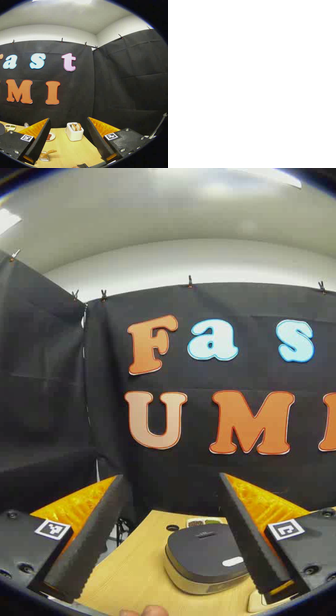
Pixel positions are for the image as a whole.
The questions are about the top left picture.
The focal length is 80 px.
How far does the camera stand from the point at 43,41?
706 mm

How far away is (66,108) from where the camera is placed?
795 mm

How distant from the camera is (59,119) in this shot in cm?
75.2

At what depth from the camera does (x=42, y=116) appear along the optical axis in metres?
0.669

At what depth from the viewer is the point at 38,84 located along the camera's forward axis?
2.211 feet

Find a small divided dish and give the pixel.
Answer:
(10, 127)

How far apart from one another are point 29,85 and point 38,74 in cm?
16.4

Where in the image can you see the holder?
[74, 132]

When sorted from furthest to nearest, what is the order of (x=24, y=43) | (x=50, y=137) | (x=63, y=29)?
1. (x=63, y=29)
2. (x=24, y=43)
3. (x=50, y=137)

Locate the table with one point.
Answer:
[69, 147]

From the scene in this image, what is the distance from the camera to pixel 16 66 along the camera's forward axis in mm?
560

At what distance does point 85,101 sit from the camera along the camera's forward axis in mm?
901

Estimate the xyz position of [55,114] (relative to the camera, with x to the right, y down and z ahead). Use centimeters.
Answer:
(-30.7, 39.9, 73.5)

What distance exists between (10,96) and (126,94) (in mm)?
1214

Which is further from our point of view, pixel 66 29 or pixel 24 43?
pixel 66 29

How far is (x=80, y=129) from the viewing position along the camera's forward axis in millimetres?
520

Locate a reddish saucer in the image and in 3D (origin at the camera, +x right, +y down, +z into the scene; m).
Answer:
(53, 137), at (-0.249, 0.571, 0.494)

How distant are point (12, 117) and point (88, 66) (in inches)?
48.61

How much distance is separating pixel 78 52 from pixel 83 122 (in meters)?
1.050

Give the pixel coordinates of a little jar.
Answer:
(26, 125)

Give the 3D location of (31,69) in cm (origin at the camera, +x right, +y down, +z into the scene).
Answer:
(-55.1, -18.9, 64.3)

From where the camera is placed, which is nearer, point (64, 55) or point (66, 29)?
point (64, 55)
